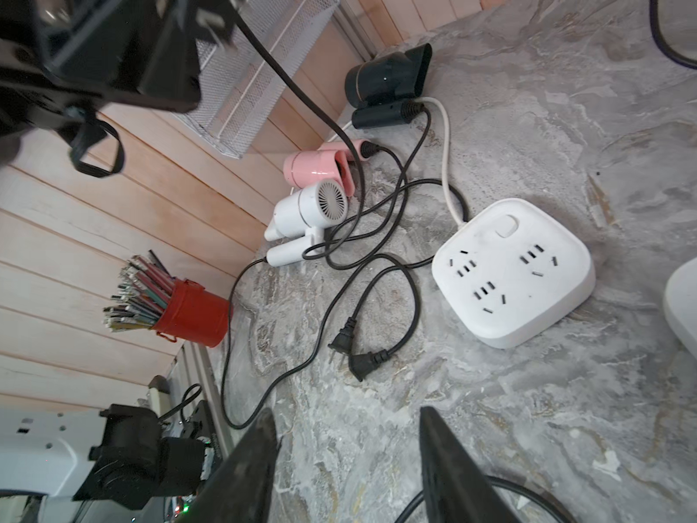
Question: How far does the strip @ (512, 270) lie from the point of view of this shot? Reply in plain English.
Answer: From where the picture was taken, the strip @ (512, 270) is about 22.4 cm away.

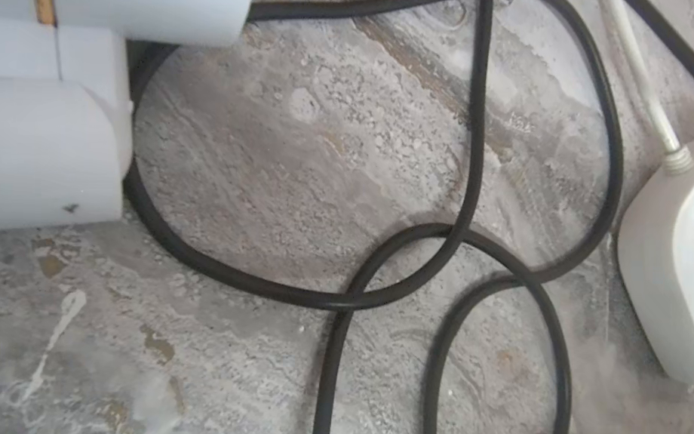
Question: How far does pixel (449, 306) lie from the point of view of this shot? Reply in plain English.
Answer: From where the picture was taken, pixel (449, 306) is about 18.7 cm away.

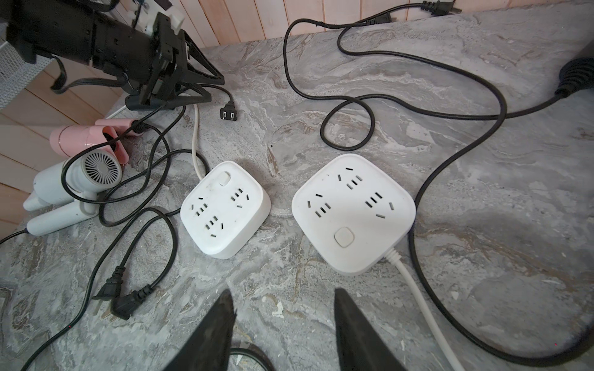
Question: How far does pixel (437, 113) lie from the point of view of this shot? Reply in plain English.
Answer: From where the picture was taken, pixel (437, 113) is about 25.1 cm away.

